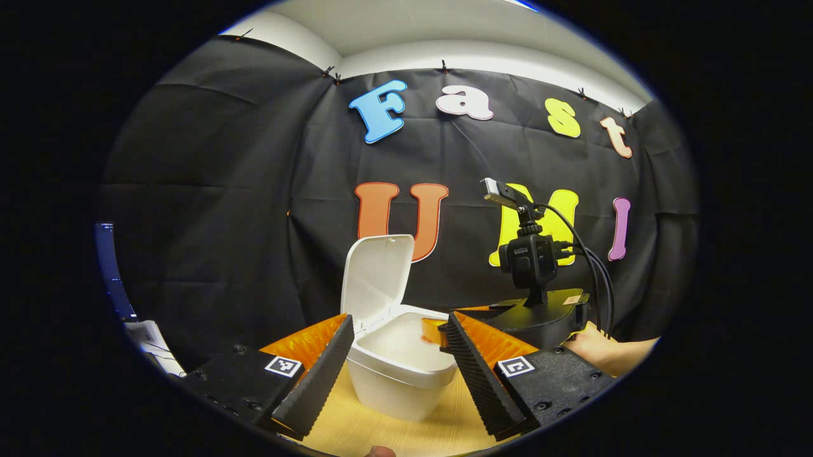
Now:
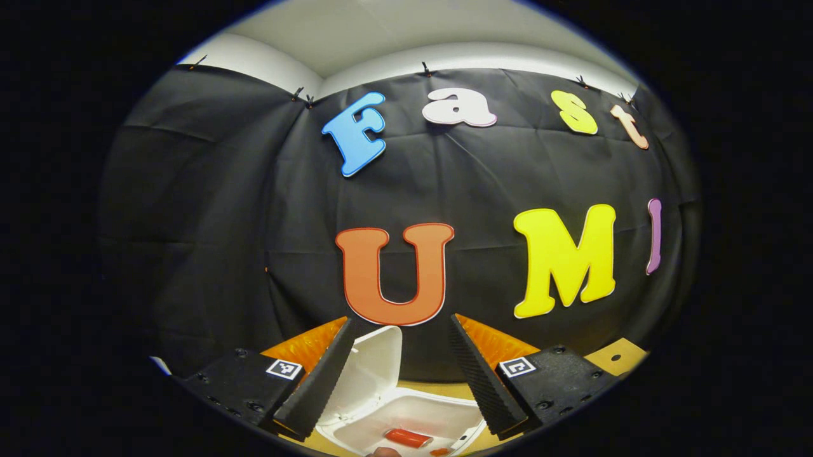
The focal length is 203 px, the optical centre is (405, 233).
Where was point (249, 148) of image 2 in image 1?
[283, 112]
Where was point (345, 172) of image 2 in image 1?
[368, 140]
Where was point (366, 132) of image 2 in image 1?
[388, 111]
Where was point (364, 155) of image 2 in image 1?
[385, 129]
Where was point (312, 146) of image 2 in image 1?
[339, 116]
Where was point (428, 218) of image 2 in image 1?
[430, 179]
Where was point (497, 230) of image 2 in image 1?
[480, 194]
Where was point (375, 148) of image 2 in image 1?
[395, 125]
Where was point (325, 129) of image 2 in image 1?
[352, 104]
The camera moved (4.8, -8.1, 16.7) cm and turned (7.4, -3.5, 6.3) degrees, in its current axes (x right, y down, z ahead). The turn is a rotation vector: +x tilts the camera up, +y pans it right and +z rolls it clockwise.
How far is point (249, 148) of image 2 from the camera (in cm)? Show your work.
Match in image 1: (283, 112)
Lens distortion: too large to triangulate
Depth by eye ~ 51.1 cm
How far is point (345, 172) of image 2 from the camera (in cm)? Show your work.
Match in image 1: (368, 140)
Lens distortion: too large to triangulate
Depth by eye ~ 57.1 cm
